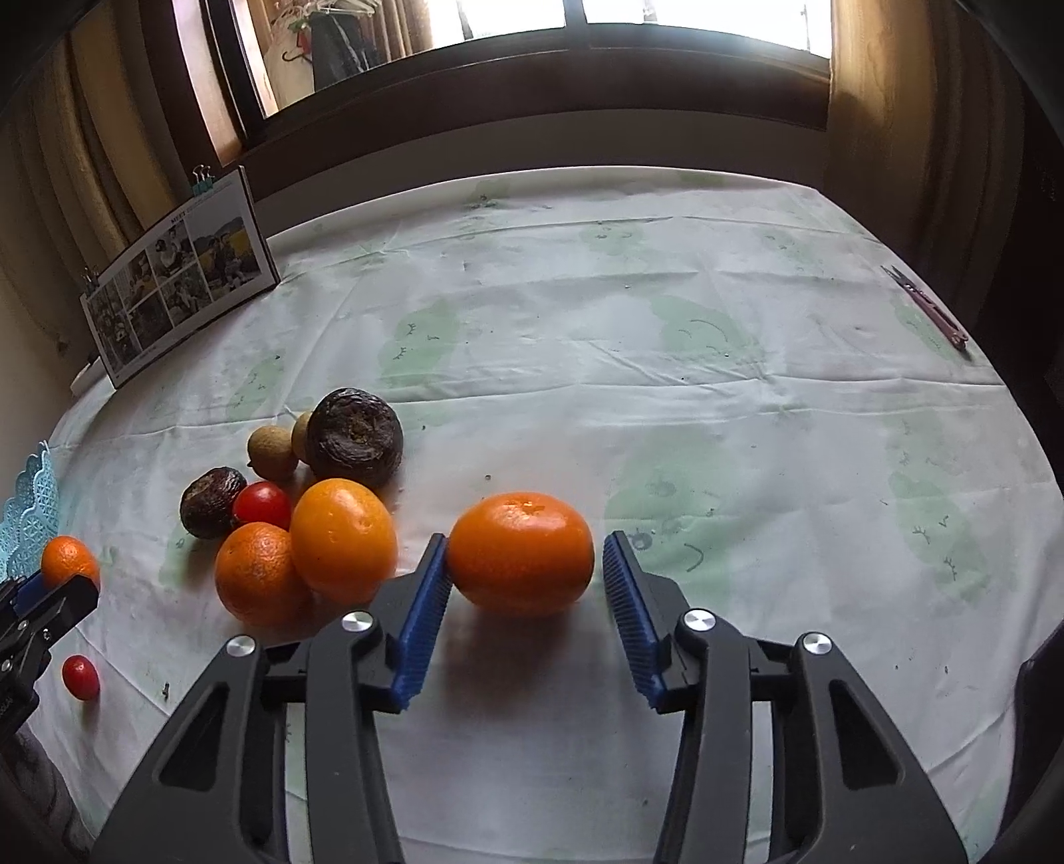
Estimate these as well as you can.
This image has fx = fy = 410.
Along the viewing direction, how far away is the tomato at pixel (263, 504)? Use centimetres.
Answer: 14.0 cm
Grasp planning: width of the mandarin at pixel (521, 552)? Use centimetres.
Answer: 4.1 cm
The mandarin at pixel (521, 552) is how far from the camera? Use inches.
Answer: 4.0 in
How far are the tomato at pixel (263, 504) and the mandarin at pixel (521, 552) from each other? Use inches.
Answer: 4.4 in
